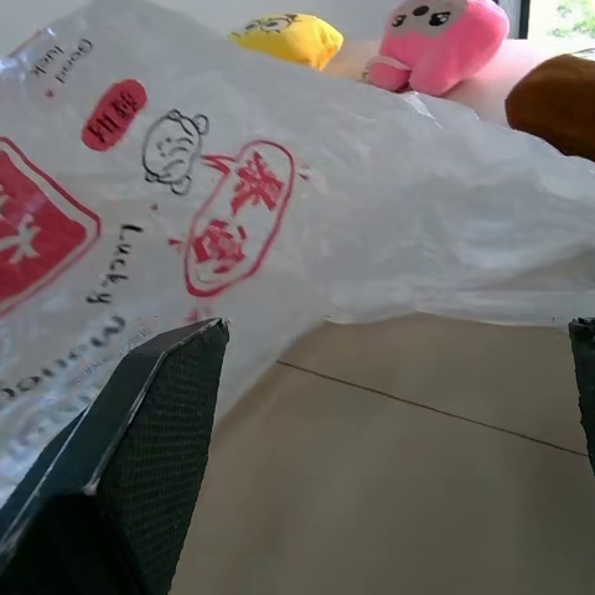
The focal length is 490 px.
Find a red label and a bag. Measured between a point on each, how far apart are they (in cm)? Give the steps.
Red label: pixel (123, 99), depth ≈ 17.3 cm
Bag: pixel (164, 176), depth ≈ 17.1 cm
Difference across the image ≈ 3.2 cm
Depth difference = 17.3 - 17.1 = 0.2 cm
Straight-line distance = √(difference across the image² + depth difference²) = √(3.2² + 0.2²) = 3.2 cm
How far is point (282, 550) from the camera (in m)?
0.118
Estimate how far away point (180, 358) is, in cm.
7.8
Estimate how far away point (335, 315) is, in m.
0.183
